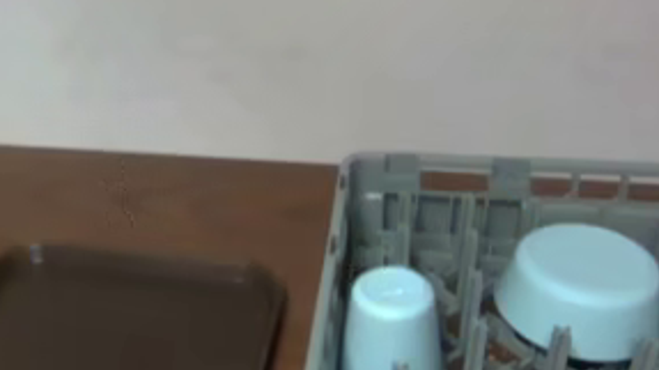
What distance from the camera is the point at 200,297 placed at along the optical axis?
69.4 centimetres

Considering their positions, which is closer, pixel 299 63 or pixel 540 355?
pixel 540 355

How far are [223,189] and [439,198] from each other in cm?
25.2

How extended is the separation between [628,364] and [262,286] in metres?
0.299

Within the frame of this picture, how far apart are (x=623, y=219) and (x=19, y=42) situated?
678 millimetres

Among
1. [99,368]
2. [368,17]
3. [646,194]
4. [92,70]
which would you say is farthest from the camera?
[92,70]

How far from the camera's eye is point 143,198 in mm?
839

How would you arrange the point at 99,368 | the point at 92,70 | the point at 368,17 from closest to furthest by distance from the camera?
1. the point at 99,368
2. the point at 368,17
3. the point at 92,70

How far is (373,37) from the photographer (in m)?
0.814

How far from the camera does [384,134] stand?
870 mm

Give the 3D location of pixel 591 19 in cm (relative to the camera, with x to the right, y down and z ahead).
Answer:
(24.3, -15.8, 78.2)

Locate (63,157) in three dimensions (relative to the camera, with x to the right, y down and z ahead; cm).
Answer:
(-34.2, -3.6, 91.8)

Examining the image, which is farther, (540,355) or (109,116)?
(109,116)

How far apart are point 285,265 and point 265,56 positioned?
245mm

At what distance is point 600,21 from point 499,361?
35.3cm

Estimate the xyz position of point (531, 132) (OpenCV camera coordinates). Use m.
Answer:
(0.205, -0.055, 0.847)

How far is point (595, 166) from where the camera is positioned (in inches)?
27.63

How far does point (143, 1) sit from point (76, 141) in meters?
0.220

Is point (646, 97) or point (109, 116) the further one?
point (109, 116)

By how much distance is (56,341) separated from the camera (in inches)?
25.02

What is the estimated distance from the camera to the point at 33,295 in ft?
2.252

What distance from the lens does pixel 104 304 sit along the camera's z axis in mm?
680

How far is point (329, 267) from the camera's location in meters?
0.579
